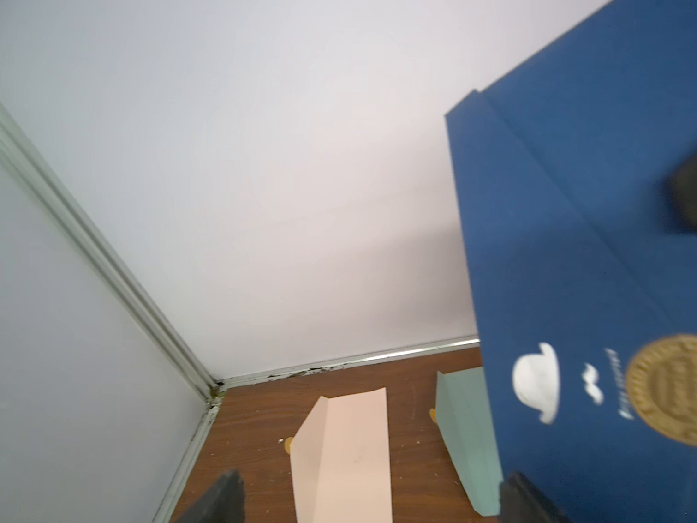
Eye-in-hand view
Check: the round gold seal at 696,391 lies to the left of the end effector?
No
